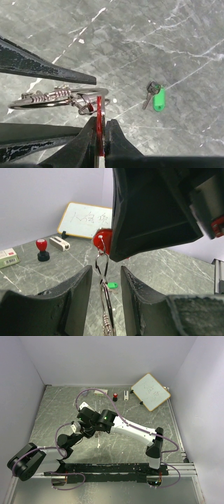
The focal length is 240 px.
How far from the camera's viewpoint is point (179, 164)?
3.8 centimetres

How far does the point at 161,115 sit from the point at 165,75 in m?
0.074

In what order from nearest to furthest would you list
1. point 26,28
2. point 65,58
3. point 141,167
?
point 141,167 → point 26,28 → point 65,58

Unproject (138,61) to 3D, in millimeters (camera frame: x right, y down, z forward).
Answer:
(46, -38, 406)

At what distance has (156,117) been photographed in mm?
438

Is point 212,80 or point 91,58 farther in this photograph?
point 212,80

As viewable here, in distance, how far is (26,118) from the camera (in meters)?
0.353

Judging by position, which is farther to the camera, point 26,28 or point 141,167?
point 26,28

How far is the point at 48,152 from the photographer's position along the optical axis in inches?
14.64

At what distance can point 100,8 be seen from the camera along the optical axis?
1.208 feet

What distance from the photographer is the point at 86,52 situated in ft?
1.217

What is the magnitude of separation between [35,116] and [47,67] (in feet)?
0.798

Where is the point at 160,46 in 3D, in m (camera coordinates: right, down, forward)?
(0.084, -0.065, 0.417)

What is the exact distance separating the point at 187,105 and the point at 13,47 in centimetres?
39.6

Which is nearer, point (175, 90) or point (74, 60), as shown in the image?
point (74, 60)

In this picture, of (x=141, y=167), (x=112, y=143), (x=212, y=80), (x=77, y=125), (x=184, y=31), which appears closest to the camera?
(x=141, y=167)

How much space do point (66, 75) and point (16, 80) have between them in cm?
22.4

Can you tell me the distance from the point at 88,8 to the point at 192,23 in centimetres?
19.5

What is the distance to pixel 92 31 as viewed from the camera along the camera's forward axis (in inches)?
14.55

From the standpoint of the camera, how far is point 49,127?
16.2 centimetres

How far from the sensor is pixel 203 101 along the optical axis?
474 mm

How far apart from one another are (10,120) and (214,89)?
38.2 cm

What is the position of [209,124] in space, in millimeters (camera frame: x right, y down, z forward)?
(203, 85, 490)
